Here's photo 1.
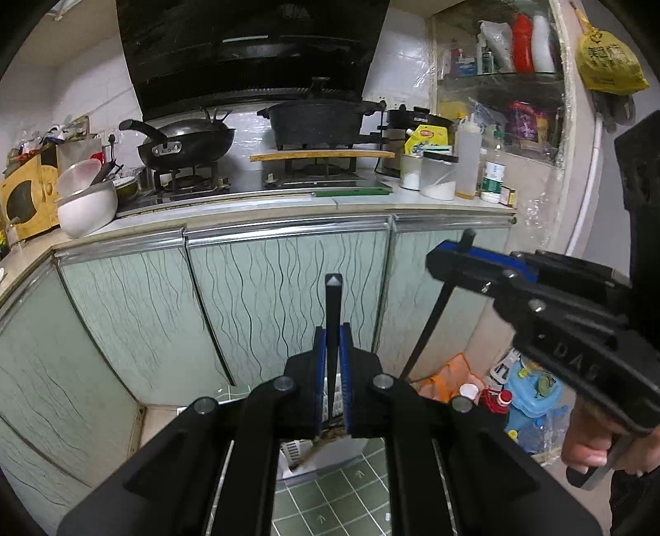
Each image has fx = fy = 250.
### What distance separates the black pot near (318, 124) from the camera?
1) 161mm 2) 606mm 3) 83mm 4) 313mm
2

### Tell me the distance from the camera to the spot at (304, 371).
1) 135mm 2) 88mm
2

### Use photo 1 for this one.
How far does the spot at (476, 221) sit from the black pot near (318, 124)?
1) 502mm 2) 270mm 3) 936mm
1

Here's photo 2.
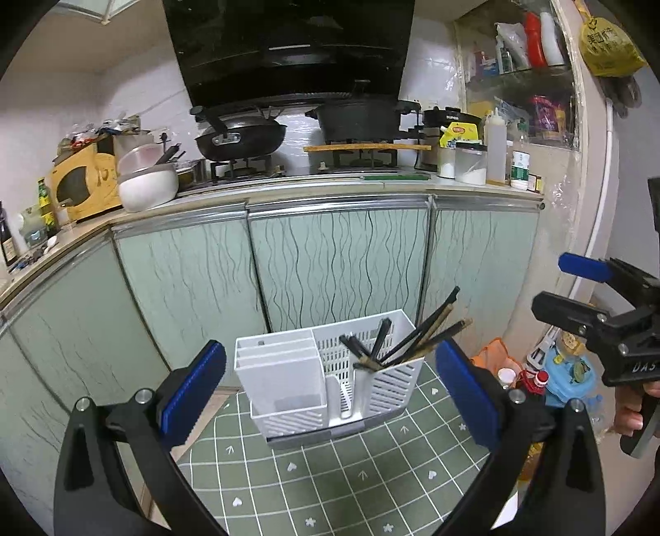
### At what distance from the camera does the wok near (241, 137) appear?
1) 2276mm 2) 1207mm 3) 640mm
3

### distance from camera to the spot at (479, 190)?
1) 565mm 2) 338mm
1

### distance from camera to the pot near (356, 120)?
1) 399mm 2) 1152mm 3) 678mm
3

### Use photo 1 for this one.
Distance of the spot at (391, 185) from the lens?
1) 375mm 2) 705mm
2

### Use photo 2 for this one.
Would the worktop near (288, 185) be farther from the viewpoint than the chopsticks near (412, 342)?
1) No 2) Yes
2

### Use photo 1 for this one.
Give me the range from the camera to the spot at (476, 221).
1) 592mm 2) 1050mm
1

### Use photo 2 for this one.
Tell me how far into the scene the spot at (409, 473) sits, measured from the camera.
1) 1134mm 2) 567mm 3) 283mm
3

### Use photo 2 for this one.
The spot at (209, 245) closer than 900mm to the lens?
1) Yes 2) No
1

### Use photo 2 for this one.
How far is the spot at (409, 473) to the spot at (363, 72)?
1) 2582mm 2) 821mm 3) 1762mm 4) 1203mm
4

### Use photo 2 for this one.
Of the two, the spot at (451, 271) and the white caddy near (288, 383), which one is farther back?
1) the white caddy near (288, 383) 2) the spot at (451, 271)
2

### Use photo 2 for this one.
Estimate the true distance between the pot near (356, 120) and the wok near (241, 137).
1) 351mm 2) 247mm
1

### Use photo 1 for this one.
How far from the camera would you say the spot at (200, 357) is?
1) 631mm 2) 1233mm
1

